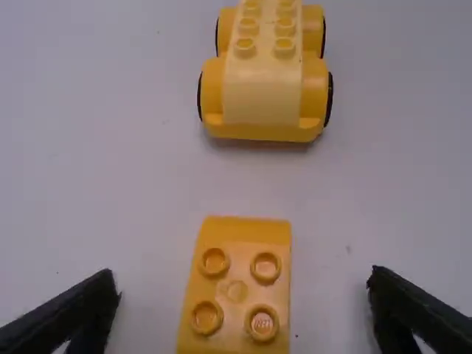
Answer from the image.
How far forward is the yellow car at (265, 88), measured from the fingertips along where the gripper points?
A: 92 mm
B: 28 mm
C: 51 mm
C: 51 mm

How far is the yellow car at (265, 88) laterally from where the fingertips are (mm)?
right by 9 mm

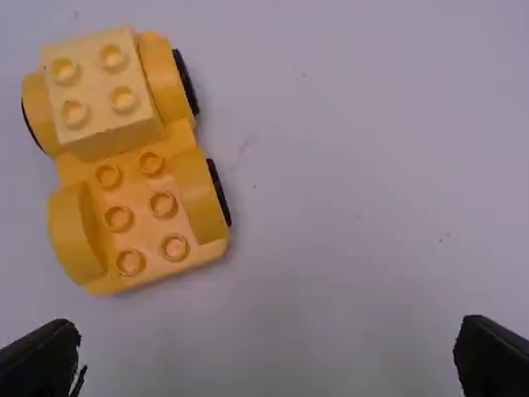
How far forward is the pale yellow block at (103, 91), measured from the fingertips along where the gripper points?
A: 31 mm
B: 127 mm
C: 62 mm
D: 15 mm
C: 62 mm

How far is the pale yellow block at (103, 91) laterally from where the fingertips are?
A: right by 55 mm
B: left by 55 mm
B: left by 55 mm

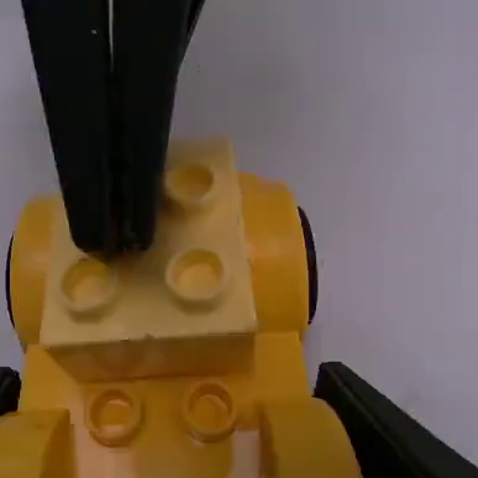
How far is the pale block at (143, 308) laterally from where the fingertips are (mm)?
left by 5 mm

